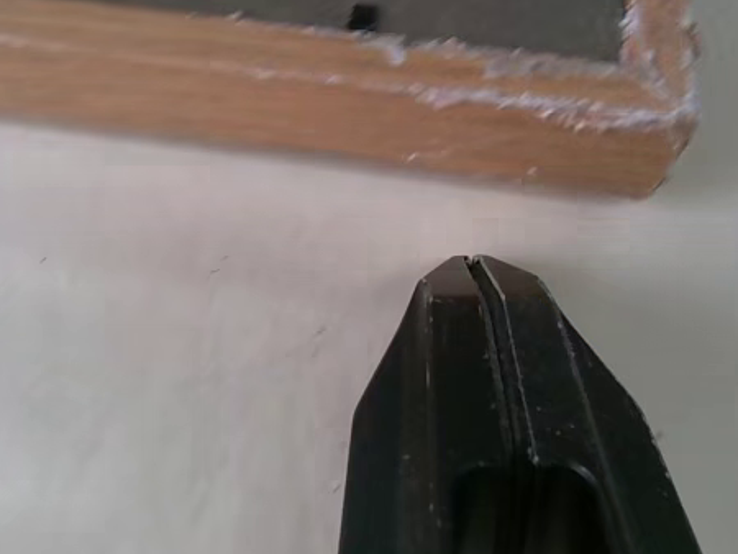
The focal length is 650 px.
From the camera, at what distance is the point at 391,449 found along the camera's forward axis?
63 millimetres

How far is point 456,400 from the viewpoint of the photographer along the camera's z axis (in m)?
0.064

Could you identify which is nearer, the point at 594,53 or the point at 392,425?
the point at 392,425

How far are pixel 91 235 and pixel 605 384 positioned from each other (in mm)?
85

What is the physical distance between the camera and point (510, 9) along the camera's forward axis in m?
0.097

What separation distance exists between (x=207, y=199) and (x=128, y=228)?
14mm

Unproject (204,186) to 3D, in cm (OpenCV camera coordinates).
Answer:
(-2.8, -1.5, 11.0)

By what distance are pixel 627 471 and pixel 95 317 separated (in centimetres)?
8.3

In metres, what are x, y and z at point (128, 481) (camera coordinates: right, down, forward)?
(-0.035, 0.030, 0.098)

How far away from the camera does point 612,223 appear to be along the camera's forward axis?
0.102 meters

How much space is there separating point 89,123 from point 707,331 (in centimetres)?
10.7

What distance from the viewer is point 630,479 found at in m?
0.059

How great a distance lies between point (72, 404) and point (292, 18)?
6.8cm

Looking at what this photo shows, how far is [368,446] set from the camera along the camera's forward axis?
0.218 feet

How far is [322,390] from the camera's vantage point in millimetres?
101

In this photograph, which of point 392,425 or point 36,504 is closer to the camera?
point 392,425

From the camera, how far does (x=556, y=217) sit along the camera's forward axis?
0.102 meters

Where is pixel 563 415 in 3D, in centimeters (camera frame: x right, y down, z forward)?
(1.9, 1.4, 6.4)

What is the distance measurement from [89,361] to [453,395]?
65 mm

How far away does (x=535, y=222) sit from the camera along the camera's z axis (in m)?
0.102

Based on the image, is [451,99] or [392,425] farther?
[451,99]
